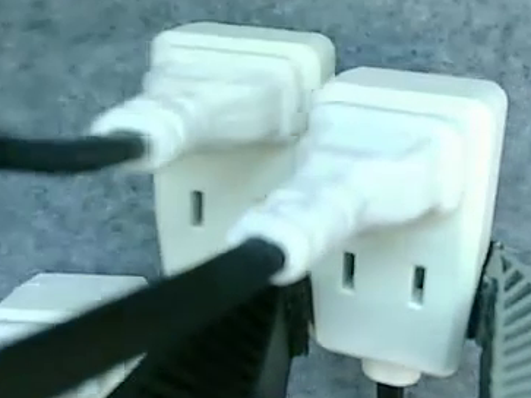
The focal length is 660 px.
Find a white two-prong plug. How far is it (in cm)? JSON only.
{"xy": [422, 161], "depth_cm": 9.2}
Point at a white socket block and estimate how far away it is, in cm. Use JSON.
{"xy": [392, 293], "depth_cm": 11.1}
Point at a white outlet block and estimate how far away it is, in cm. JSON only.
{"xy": [204, 190], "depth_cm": 10.9}
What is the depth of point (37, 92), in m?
0.131
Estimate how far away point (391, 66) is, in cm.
12.1
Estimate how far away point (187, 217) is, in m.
0.111
